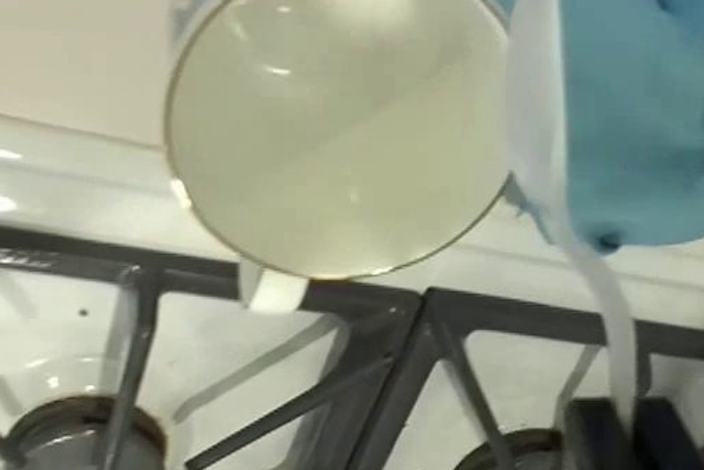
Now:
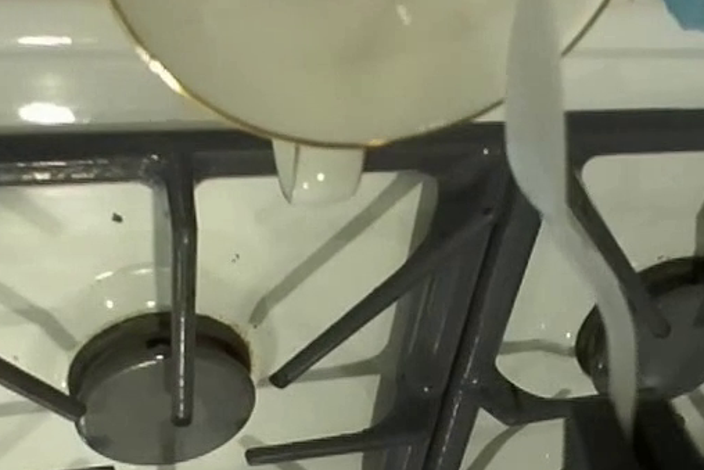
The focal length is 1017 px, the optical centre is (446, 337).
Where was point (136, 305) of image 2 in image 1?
[77, 387]
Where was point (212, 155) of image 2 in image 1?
[179, 274]
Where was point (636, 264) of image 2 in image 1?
[502, 427]
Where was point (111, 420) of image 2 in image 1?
out of view
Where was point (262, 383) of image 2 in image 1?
out of view
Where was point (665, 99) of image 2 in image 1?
[538, 294]
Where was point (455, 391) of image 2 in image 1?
out of view
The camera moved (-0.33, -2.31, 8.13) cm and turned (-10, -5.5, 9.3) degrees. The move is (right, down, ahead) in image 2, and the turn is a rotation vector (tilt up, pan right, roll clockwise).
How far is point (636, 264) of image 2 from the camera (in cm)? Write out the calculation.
In image 1: (502, 427)
Lens distortion: small
Without the rotation = (502, 427) rotated by (10, 5.5, -9.3) degrees = (600, 231)
Parallax in x = 600 - 636 = -36 px
Pixels from centre = 600 - 446 = 154 px
Depth = (focal length * move right - pixels from centre * move ahead) / parallax = (1017 * (-0.33) - 154 * 8.13) / (-36) = (-335.61 - 1252.02) / (-36) = -1587.63 / (-36) = 44.1 cm
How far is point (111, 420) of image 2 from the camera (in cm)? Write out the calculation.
In image 1: out of view, so can't triangulate
Depth ≈ 38.0 cm
